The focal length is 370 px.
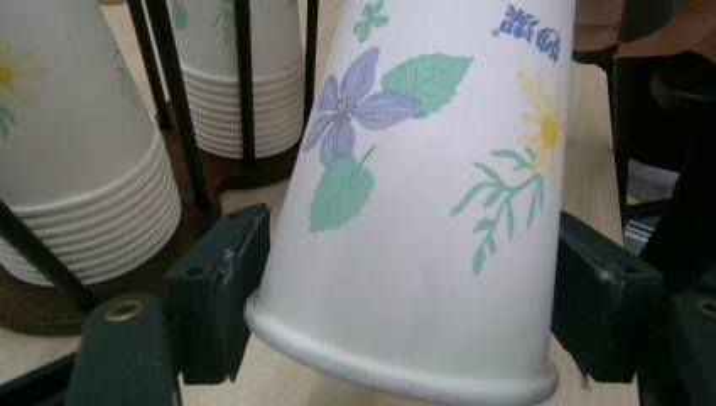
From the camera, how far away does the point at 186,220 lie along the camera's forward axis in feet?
0.592

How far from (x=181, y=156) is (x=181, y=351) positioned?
0.557ft

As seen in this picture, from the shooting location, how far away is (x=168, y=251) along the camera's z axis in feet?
0.548

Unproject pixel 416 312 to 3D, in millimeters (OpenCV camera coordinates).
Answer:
(9, 17, 56)

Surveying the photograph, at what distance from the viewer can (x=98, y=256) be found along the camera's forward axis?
142 mm

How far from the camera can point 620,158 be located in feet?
1.046

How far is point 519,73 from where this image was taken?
0.204ft

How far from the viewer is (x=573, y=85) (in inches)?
15.79

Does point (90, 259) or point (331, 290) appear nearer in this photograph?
point (331, 290)

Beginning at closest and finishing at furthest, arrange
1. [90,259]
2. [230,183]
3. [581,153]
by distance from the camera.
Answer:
[90,259]
[230,183]
[581,153]

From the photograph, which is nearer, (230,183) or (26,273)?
(26,273)

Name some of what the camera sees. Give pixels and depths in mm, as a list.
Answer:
- paper cup (423, 210): 58 mm

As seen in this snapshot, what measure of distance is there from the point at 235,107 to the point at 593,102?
368mm

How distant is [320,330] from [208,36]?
15.8cm

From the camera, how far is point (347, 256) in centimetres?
6.0

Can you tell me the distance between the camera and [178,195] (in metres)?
0.181

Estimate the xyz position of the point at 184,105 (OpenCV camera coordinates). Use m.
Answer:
(-0.070, -0.040, 0.148)

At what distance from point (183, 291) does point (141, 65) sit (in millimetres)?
305
